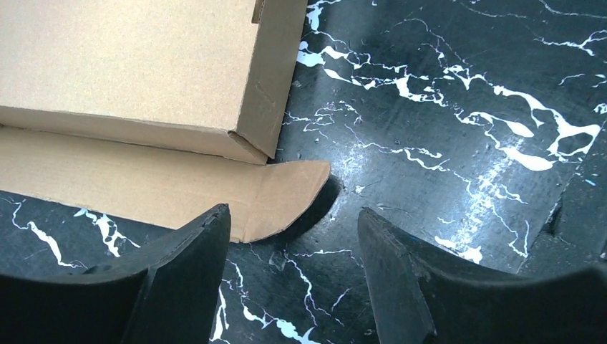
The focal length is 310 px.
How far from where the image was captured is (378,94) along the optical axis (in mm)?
205

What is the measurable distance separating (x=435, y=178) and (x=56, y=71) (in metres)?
0.24

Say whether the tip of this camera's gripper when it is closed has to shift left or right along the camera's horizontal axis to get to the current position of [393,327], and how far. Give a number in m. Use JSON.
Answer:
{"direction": "right", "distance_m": 0.032}

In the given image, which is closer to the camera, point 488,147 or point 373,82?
point 488,147

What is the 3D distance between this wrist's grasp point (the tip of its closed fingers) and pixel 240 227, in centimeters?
6.3

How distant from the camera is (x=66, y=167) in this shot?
24.1 cm

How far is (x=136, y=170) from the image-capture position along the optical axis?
226 mm

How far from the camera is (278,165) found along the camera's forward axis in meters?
0.20

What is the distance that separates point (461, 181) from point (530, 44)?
96 millimetres

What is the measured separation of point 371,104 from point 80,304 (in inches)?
7.46

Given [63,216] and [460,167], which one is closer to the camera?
[460,167]

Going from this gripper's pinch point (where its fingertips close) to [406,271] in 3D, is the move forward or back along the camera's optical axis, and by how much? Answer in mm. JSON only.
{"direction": "back", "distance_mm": 66}

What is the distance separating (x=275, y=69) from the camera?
19.1cm

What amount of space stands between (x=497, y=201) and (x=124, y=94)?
222mm

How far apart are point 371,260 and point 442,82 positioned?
0.14 m

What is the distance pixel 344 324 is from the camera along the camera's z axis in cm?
18.3

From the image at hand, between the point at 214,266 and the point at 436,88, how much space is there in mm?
169

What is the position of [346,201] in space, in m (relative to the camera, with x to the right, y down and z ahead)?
(0.031, 0.016, 0.197)

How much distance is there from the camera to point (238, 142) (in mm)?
170

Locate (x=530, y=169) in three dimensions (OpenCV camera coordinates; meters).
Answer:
(0.133, -0.003, 0.175)

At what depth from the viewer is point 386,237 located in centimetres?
10.2

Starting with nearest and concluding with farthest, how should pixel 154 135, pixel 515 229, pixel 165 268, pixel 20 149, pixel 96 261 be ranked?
pixel 165 268
pixel 515 229
pixel 154 135
pixel 96 261
pixel 20 149

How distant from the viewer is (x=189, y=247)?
0.09 meters

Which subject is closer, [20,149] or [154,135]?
[154,135]

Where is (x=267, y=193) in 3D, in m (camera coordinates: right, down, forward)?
(-0.019, 0.011, 0.197)

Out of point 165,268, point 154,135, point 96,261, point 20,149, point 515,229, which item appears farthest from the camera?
point 20,149

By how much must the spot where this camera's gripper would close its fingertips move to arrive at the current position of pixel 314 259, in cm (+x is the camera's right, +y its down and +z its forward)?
(1.3, 3.5, 4.5)
